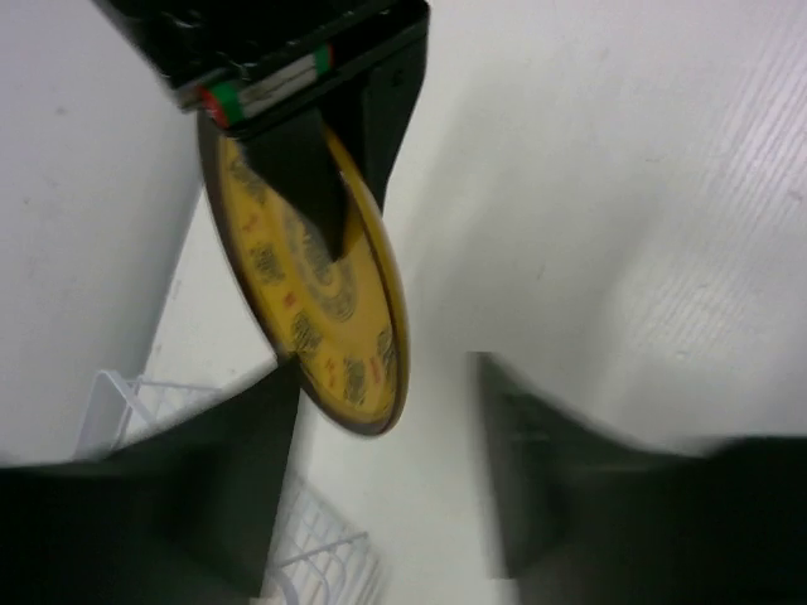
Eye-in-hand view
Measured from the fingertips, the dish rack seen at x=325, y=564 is fourteen inches away.
